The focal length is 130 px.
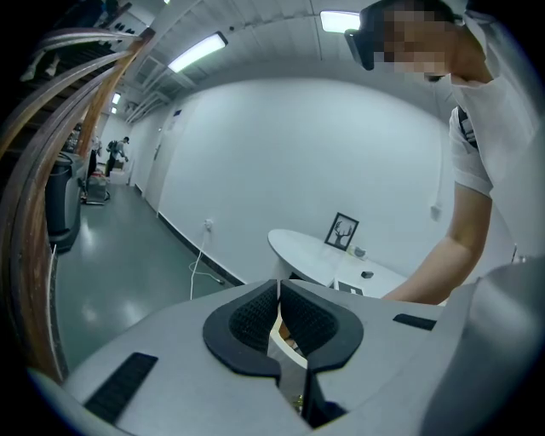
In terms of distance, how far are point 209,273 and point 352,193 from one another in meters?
1.403

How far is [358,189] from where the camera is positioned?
2.557 feet

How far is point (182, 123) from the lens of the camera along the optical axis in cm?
149.9

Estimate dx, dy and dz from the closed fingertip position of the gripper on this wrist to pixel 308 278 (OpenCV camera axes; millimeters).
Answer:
(67, 89, 167)

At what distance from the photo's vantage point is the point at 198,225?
1.249 meters

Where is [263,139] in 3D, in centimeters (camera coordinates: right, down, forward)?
(-11.1, -67.6, 101.6)

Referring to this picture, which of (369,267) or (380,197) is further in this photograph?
(380,197)

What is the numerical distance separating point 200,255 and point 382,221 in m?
1.659

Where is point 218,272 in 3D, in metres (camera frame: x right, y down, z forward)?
(-0.571, 0.547, 1.149)

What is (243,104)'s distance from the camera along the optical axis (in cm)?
111.2

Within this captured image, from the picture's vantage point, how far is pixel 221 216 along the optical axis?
1141 mm

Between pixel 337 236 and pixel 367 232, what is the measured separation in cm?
24.4

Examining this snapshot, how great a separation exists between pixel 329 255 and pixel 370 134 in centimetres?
94.2

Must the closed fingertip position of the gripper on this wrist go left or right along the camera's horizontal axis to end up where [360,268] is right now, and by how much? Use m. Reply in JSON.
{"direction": "right", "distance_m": 0.369}

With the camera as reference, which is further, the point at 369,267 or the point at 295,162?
the point at 295,162

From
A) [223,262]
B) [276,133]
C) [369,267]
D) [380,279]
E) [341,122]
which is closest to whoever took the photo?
[380,279]

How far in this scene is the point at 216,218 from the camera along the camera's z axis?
1.163 meters

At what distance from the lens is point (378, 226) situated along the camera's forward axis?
0.731m

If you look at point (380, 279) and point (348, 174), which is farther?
point (348, 174)

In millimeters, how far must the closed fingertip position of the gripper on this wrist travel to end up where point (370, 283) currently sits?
428

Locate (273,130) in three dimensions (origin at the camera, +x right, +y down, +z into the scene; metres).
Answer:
(-0.022, -0.743, 0.987)

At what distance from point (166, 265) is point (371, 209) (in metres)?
1.722

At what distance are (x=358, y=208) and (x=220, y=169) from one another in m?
1.237

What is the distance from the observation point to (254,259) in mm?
1025

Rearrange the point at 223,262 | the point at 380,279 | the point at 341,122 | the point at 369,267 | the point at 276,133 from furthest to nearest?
the point at 223,262
the point at 276,133
the point at 341,122
the point at 369,267
the point at 380,279

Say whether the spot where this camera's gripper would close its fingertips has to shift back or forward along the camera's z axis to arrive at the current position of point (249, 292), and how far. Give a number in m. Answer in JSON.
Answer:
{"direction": "back", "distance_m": 0.028}

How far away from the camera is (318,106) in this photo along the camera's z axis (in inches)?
33.96
